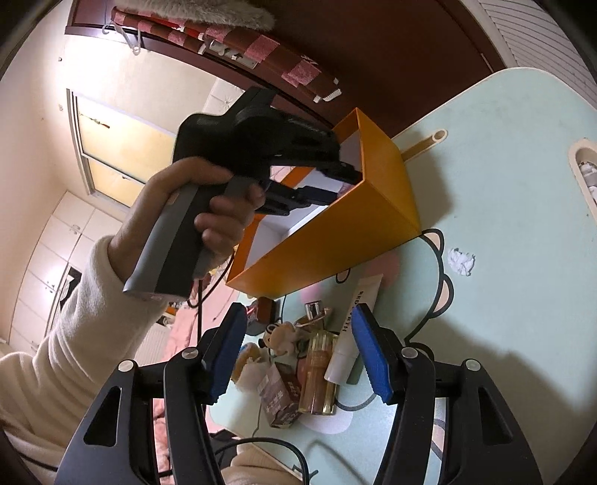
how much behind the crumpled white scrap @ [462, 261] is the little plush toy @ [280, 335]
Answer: 0.085 m
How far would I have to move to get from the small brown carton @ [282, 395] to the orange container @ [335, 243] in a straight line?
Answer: 0.135 m
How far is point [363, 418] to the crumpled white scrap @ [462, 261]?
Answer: 0.119 m
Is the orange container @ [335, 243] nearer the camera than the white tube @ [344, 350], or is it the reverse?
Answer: The white tube
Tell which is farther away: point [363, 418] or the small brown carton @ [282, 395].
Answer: The small brown carton @ [282, 395]
